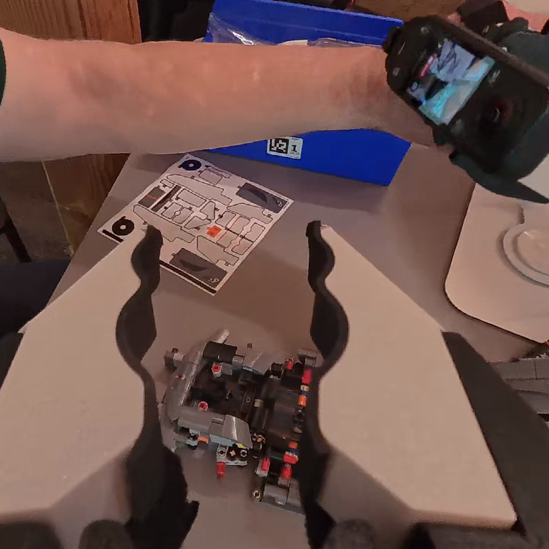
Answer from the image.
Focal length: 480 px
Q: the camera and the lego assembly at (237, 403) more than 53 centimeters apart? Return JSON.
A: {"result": false}
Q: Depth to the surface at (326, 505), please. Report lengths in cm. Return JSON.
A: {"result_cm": 7.6}
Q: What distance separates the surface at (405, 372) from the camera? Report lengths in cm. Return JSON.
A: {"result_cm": 8.6}
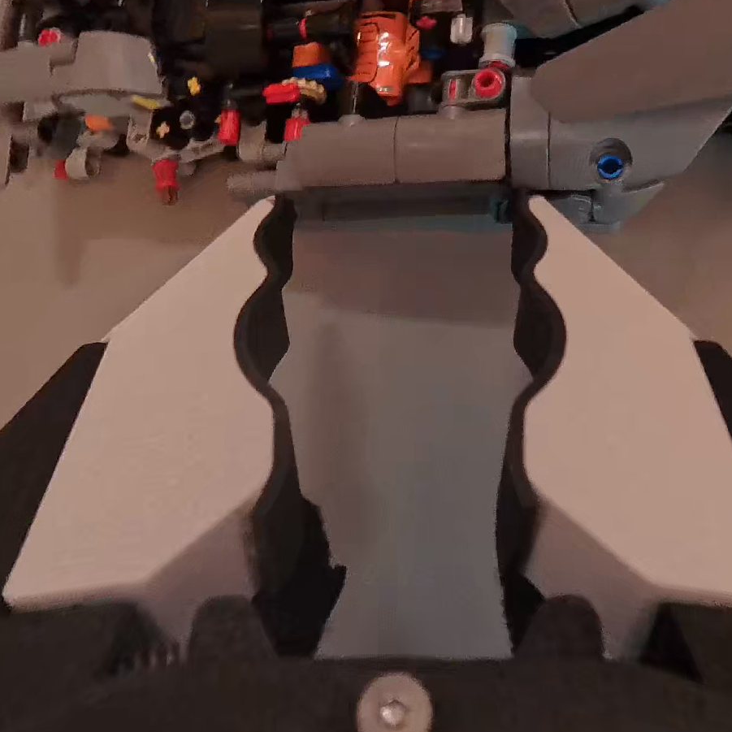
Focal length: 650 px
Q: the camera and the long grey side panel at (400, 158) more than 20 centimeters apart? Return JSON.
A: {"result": false}
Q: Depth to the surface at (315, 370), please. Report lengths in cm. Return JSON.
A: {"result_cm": 19.0}
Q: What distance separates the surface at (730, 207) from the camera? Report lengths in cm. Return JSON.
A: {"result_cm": 15.2}
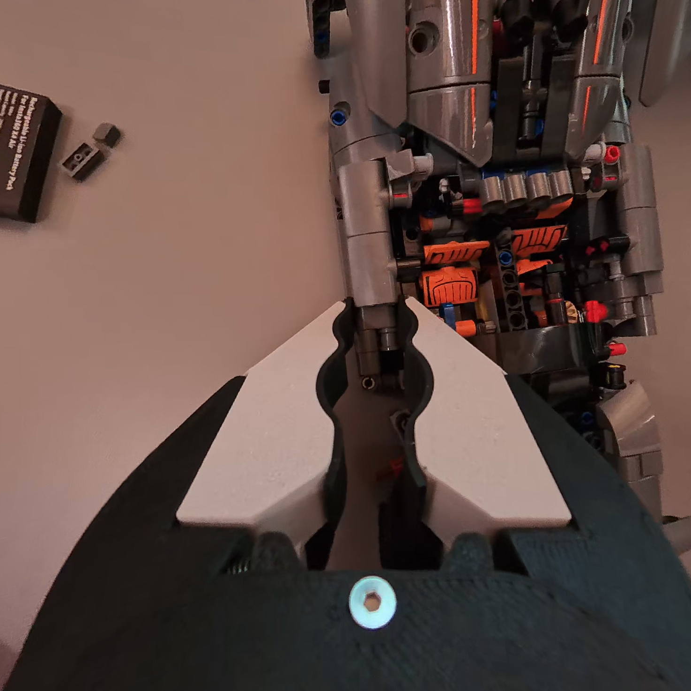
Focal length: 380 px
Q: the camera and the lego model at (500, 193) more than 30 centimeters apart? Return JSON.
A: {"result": false}
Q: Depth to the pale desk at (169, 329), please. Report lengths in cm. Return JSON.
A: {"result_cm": 16.7}
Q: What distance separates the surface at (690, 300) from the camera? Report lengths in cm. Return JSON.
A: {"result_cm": 17.8}
